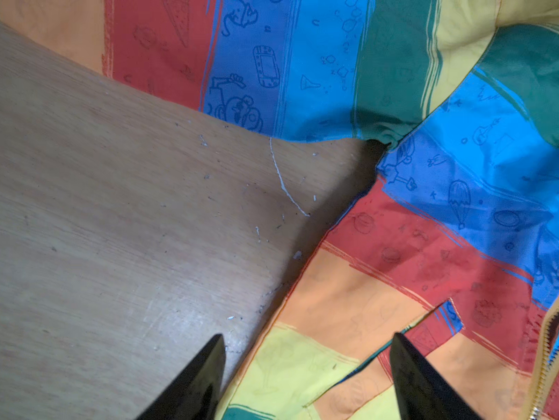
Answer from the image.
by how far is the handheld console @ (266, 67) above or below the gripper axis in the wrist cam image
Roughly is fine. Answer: Up: 4in.
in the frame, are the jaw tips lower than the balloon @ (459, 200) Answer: Yes.
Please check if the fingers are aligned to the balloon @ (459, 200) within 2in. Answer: No.
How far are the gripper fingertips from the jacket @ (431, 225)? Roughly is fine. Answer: 6in.
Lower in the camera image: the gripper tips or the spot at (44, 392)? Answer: The spot at (44, 392).
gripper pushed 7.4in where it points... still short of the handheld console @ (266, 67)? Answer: No.
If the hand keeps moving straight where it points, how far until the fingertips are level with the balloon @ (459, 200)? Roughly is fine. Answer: 4in.
